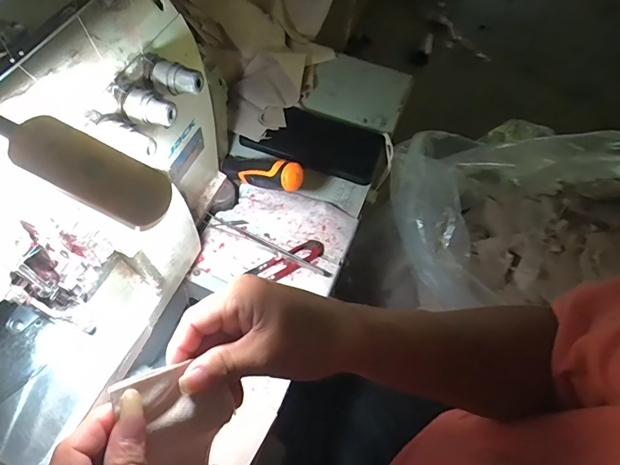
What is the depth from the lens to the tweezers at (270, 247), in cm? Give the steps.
Opposite edges: (207, 215), (330, 276)
Actual span parallel to the image plane ≈ 14.3 cm
Span in pixels = √((330 − 207)² + (276 − 215)²) = 137 px
Focal length ≈ 420 px
Distance from the camera = focal length × actual span / span in pixels = 420 × 14.3 / 137 = 43.8 cm
